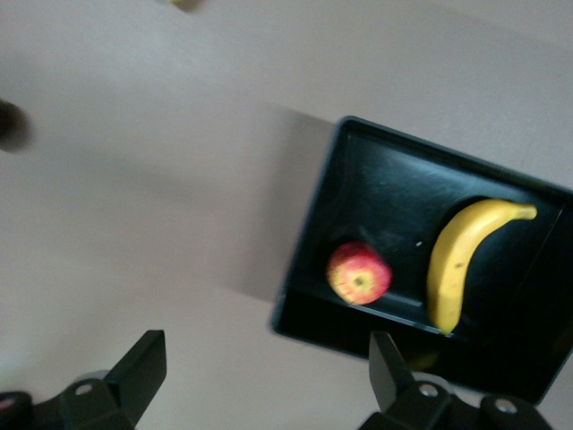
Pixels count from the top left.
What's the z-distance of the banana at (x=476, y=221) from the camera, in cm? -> about 40.2 cm
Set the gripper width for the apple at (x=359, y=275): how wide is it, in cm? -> about 7.4 cm
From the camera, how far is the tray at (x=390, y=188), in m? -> about 0.432 m
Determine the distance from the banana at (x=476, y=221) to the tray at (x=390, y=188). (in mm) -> about 105 mm
